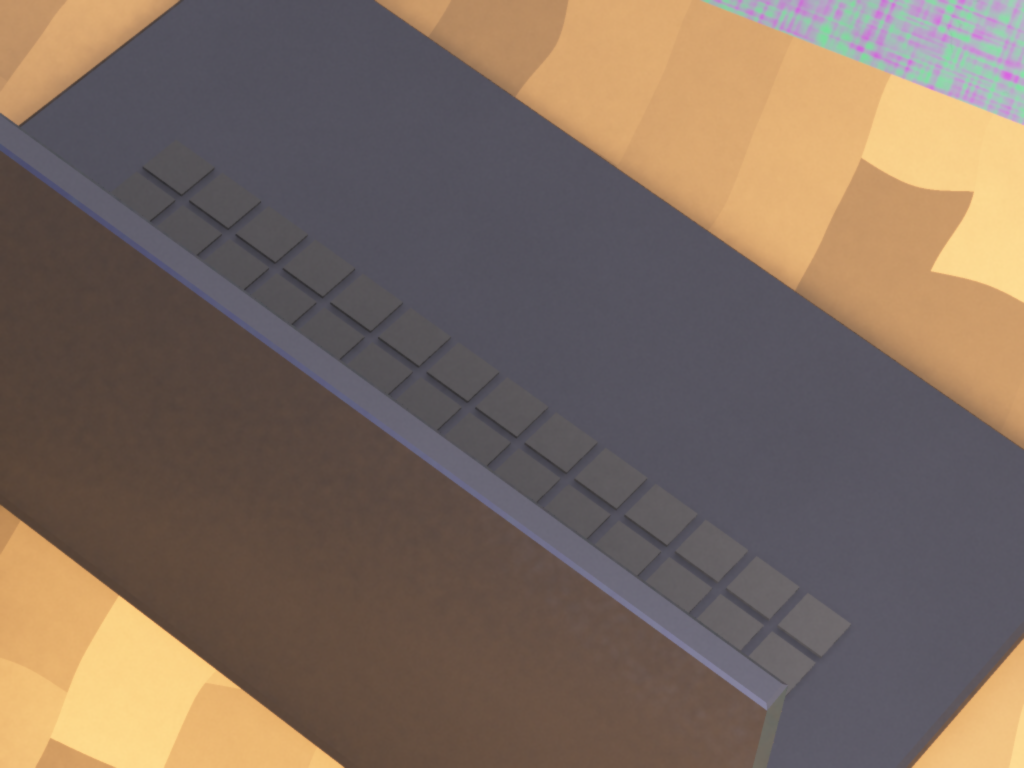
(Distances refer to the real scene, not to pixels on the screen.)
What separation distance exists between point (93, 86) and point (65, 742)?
0.237m

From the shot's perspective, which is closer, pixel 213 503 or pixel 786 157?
pixel 213 503

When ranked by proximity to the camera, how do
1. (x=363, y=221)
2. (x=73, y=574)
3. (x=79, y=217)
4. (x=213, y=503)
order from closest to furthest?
(x=79, y=217), (x=213, y=503), (x=73, y=574), (x=363, y=221)

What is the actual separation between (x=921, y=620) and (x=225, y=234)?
245 mm

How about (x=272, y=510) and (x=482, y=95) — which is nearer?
(x=272, y=510)

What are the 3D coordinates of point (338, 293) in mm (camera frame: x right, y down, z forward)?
(-53, -28, 1162)

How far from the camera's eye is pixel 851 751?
1090 millimetres

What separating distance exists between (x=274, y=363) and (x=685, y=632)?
11.9cm

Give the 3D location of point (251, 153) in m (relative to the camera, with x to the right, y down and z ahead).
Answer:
(-0.082, -0.073, 1.190)

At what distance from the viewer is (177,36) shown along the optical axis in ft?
3.987

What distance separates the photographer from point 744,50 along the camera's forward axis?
127.2 cm

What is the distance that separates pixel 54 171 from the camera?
905 millimetres

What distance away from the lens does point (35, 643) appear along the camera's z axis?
1.079 meters

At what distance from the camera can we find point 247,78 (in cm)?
120.9

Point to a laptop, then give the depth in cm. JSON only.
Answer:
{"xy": [511, 361], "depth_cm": 115.7}

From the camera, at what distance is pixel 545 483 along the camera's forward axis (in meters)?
1.129

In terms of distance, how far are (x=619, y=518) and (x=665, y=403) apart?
4.8 cm

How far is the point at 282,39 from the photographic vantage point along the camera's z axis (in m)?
1.222
